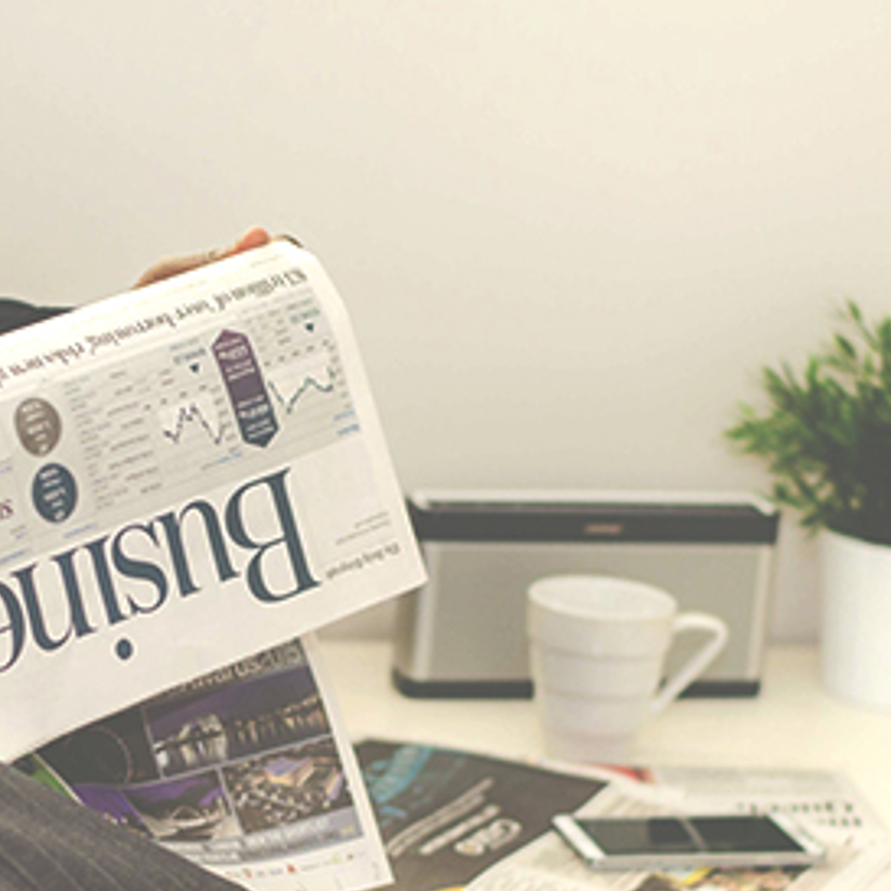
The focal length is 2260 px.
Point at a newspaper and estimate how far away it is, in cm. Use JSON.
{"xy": [102, 500], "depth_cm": 120.8}
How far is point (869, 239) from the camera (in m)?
1.671
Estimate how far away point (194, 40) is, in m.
1.584
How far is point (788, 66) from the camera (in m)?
1.624
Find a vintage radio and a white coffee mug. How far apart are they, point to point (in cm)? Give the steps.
Vintage radio: pixel (576, 543), depth ≈ 158.8 cm
White coffee mug: pixel (608, 660), depth ≈ 147.9 cm
Difference across the image ≈ 7.7 cm
Depth difference = 158.8 - 147.9 = 10.9 cm
Total distance = √(difference across the image² + depth difference²) = √(7.7² + 10.9²) = 13.3 cm
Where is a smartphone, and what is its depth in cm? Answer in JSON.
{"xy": [690, 843], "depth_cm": 137.5}
